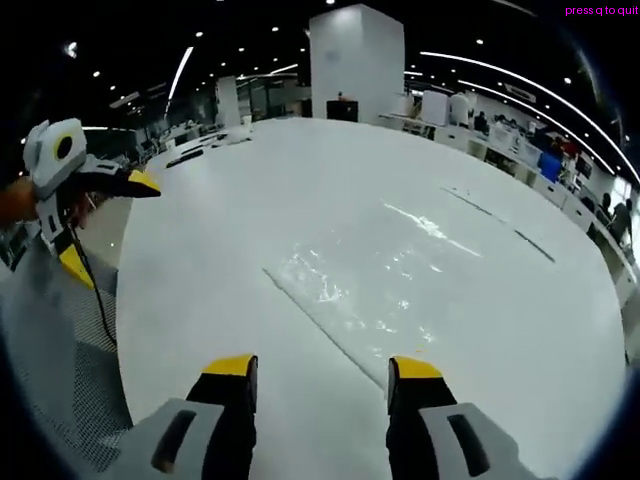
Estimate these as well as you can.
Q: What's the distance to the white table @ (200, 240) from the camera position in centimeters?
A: 25.5 cm
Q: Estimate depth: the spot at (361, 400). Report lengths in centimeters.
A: 12.0 cm
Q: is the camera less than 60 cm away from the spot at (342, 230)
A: yes
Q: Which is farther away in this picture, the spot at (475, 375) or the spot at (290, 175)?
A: the spot at (290, 175)
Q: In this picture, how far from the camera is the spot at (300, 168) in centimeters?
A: 43.3 cm
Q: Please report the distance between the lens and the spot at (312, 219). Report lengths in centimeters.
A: 28.0 cm
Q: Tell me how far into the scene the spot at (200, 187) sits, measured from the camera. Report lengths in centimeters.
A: 39.7 cm
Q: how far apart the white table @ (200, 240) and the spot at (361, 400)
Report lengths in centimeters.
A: 26.5 cm
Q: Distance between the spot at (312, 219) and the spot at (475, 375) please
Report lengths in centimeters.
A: 25.9 cm
